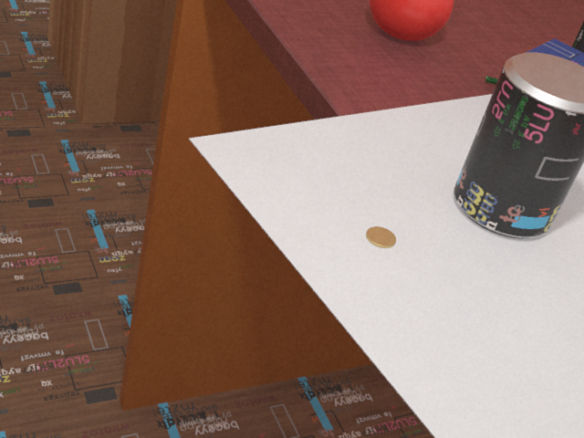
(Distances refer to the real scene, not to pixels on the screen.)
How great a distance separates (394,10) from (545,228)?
0.28 m

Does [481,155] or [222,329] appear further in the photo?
[222,329]

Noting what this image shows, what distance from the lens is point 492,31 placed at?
89.4cm

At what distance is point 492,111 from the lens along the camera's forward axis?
0.57 metres

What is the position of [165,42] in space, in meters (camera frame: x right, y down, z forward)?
(-0.287, -0.401, 1.943)

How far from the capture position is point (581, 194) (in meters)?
0.67

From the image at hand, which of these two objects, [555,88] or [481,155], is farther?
[481,155]

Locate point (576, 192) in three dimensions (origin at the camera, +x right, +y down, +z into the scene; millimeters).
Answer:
(222, -21, 668)

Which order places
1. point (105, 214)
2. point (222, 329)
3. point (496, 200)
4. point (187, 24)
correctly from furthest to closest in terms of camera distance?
point (105, 214), point (222, 329), point (187, 24), point (496, 200)

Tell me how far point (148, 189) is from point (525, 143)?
1.38 metres

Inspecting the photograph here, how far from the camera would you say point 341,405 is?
1489mm

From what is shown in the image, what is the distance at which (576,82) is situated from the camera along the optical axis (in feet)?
1.83

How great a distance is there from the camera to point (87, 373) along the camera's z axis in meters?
1.42

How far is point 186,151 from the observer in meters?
1.09

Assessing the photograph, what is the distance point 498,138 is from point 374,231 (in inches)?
4.02

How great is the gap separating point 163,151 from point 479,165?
57.7 centimetres

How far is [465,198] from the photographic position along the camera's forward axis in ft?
1.97
